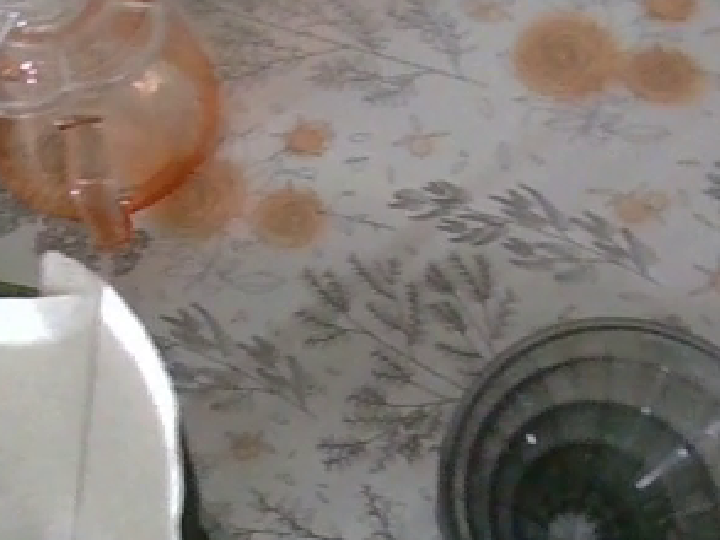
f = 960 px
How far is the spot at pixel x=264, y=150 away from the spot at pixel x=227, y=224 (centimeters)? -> The vector from the spot at pixel x=264, y=150 to the spot at pixel x=227, y=224 has a length of 4 cm.
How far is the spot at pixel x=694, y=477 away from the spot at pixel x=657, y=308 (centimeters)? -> The vector from the spot at pixel x=694, y=477 to the spot at pixel x=657, y=308 has a length of 10 cm.
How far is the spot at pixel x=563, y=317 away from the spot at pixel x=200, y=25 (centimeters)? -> The vector from the spot at pixel x=563, y=317 to the spot at pixel x=200, y=25 has a length of 21 cm.
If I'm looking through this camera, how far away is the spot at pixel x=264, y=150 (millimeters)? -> The spot at pixel x=264, y=150 is at a depth of 413 mm.
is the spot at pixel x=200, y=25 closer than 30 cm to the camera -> no
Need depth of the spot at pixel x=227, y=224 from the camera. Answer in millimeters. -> The camera is separated from the spot at pixel x=227, y=224 by 398 mm.
